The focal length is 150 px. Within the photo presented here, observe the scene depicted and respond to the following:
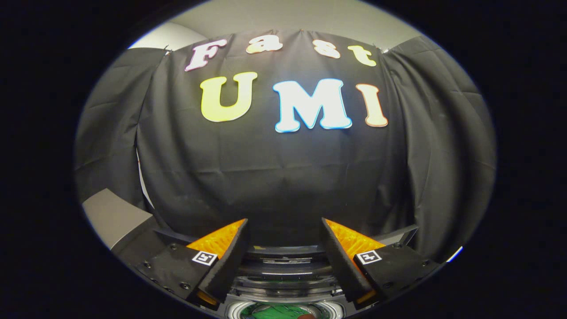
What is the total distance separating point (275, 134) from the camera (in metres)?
0.650

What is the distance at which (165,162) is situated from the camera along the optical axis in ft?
2.026

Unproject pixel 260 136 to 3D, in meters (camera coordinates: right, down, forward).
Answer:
(-0.129, -0.157, 0.655)

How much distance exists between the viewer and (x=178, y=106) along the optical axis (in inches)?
22.90

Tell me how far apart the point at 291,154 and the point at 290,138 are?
86 millimetres

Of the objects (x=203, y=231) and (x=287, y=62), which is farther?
(x=203, y=231)

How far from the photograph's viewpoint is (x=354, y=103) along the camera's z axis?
631 millimetres

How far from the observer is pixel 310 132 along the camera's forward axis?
0.637 meters

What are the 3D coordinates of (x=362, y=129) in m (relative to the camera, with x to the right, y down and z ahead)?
(0.378, -0.212, 0.645)

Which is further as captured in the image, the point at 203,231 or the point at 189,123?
the point at 203,231

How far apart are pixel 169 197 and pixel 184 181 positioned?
0.627 ft

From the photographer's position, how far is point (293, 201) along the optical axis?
684 millimetres

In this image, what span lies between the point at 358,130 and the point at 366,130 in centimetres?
5.2

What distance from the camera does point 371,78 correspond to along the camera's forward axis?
2.063 ft

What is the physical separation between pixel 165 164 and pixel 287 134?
721 millimetres

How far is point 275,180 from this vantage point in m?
0.672
